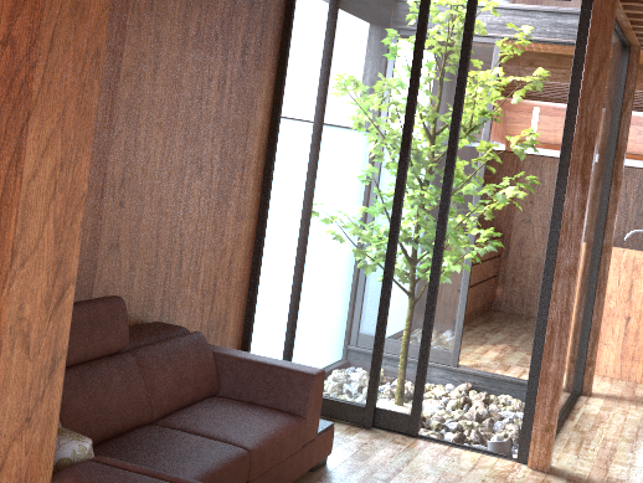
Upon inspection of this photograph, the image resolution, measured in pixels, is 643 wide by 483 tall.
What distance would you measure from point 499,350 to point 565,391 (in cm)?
203

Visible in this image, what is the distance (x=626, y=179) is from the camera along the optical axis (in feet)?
34.6

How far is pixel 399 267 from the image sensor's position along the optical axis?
5.74 m

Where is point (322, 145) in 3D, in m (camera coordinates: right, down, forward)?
(0.00, -0.50, 5.79)

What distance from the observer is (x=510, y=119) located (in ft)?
35.8

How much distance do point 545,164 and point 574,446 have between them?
5.10m

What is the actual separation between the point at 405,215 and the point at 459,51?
0.87 m

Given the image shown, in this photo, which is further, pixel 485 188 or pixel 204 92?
pixel 485 188

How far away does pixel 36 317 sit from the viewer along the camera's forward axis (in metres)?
2.42

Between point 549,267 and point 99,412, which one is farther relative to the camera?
point 549,267

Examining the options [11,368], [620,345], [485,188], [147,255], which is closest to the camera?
[11,368]

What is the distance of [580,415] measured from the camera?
22.5 ft

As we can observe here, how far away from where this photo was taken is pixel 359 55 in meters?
5.70

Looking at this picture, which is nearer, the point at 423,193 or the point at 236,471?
the point at 236,471

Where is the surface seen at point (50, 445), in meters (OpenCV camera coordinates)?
(-0.64, 0.48, 2.57)

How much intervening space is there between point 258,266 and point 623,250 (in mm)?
3362

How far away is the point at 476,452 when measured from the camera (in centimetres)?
564

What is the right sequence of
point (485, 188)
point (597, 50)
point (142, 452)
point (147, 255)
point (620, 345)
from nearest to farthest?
point (142, 452) → point (147, 255) → point (597, 50) → point (485, 188) → point (620, 345)

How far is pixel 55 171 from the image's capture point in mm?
2397

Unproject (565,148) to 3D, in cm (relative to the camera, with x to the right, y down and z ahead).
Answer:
(117, -45, 542)

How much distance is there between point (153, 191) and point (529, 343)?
17.2 feet

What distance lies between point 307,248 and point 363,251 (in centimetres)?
31

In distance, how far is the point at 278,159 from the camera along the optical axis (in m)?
5.87
